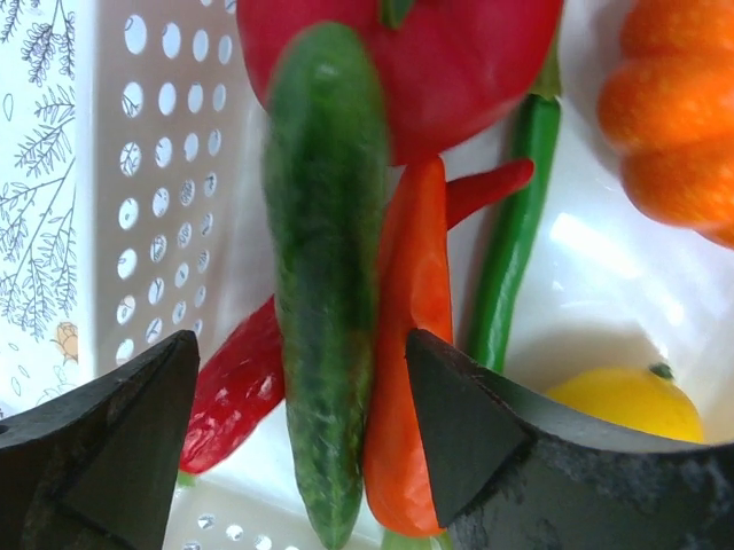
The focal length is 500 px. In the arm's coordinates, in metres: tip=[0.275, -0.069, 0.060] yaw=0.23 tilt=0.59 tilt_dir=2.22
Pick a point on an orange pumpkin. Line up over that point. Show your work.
Orange pumpkin: at (693, 94)
Where the gripper would land: (301, 341)
Offset right in the image ~ 0.087 m
Offset up in the image ~ 0.069 m
Image right, in the arm's axes = (cos(yaw), sin(yaw)) = (cos(0.23), sin(0.23)) = (0.974, 0.228)
Image up, in the arm's axes = (-sin(yaw), cos(yaw)) = (-0.228, 0.974)
Move = offset right * image right + offset up * image up = 0.087 * (0.974, 0.228) + 0.069 * (-0.228, 0.974) = (0.069, 0.087) m
Goal = tip + move = (0.275, -0.069) + (0.069, 0.087) = (0.344, 0.018) m
Distance to move = sqrt(0.069**2 + 0.087**2) = 0.111 m
Lined up before the move (within 0.02 m)? 0.111 >= 0.02, so no
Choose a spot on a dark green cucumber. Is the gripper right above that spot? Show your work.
Dark green cucumber: at (328, 148)
Where the gripper would land: (301, 341)
Offset right in the image ~ 0.014 m
Offset up in the image ~ 0.059 m
Image right, in the arm's axes = (cos(yaw), sin(yaw)) = (cos(0.23), sin(0.23)) = (0.974, 0.228)
Image up, in the arm's axes = (-sin(yaw), cos(yaw)) = (-0.228, 0.974)
Move = offset right * image right + offset up * image up = 0.014 * (0.974, 0.228) + 0.059 * (-0.228, 0.974) = (0.000, 0.061) m
Goal = tip + move = (0.275, -0.069) + (0.000, 0.061) = (0.275, -0.008) m
Distance to move = sqrt(0.000**2 + 0.061**2) = 0.061 m
Lined up (within 0.02 m)? 0.061 >= 0.02, so no
